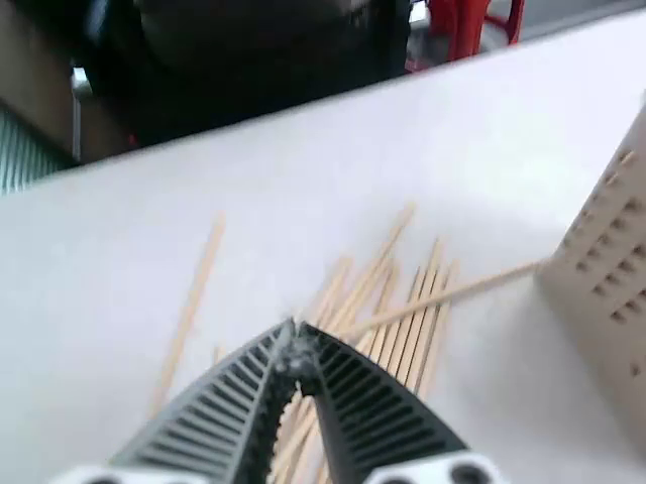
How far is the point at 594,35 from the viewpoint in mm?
347

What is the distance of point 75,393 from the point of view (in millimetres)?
273

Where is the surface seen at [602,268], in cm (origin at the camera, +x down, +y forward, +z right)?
(1.5, 21.9, 13.7)

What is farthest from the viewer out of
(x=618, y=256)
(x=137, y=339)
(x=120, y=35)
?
(x=120, y=35)

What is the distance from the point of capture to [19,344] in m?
0.288

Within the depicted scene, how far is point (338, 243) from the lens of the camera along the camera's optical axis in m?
0.302

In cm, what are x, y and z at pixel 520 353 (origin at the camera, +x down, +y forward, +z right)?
(6.6, 26.2, 11.8)

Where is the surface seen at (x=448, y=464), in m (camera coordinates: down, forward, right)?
(0.036, 0.074, 0.022)

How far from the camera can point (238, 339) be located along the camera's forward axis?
27.9 centimetres

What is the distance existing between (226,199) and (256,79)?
25.3cm

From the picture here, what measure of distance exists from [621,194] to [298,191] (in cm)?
19.0

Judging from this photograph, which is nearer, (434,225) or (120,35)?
(434,225)

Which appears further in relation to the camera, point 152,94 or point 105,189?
point 152,94

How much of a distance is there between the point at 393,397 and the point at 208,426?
37 mm

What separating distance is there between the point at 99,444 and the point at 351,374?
0.729 ft

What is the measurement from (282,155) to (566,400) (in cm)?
23.5

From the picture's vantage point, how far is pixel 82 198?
13.02 inches

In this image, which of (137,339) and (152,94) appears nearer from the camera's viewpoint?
(137,339)

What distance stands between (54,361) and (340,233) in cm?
19.5

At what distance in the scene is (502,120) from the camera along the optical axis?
0.324 m

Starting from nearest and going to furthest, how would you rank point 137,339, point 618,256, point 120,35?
point 618,256 < point 137,339 < point 120,35

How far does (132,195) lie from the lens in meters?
0.328

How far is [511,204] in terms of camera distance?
299mm
